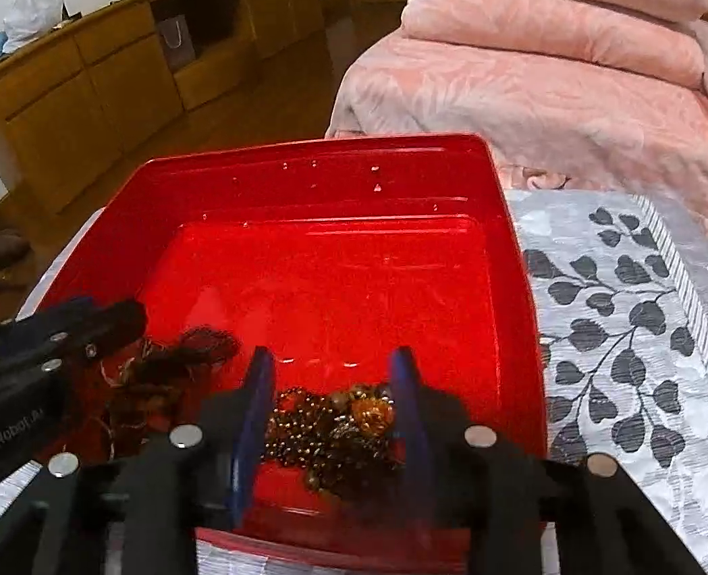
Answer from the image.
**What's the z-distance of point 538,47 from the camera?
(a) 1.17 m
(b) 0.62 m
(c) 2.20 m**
(b) 0.62 m

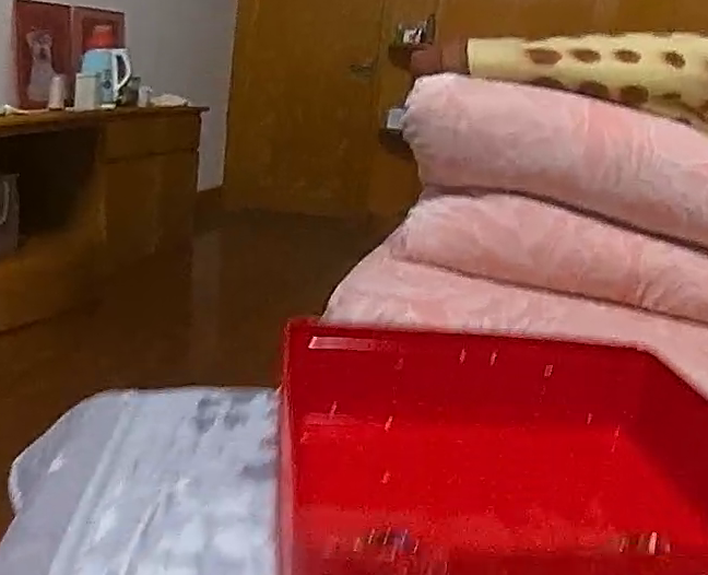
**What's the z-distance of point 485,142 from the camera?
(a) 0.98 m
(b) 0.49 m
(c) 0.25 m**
(a) 0.98 m

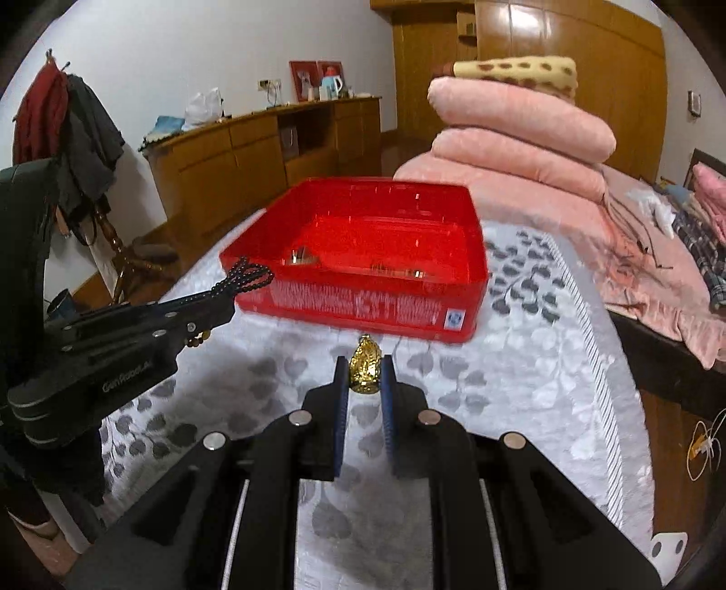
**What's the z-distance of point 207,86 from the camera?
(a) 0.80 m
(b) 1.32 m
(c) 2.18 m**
(b) 1.32 m

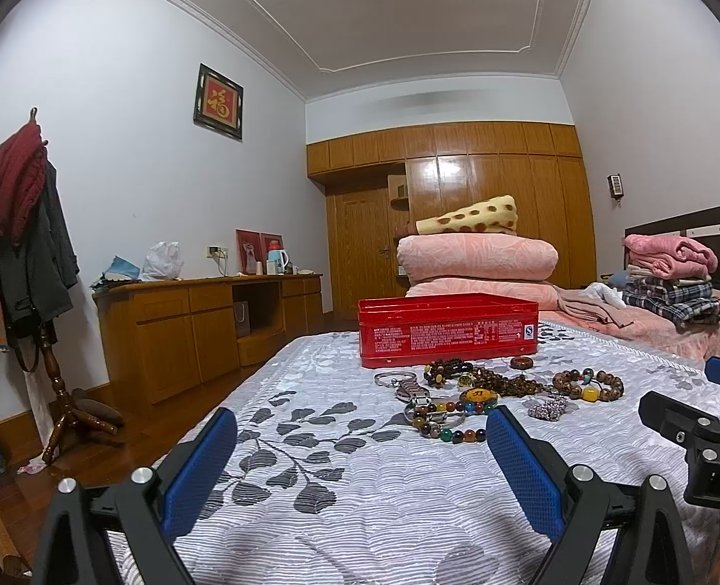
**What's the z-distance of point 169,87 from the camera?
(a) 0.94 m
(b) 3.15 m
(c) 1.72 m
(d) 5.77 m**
(c) 1.72 m

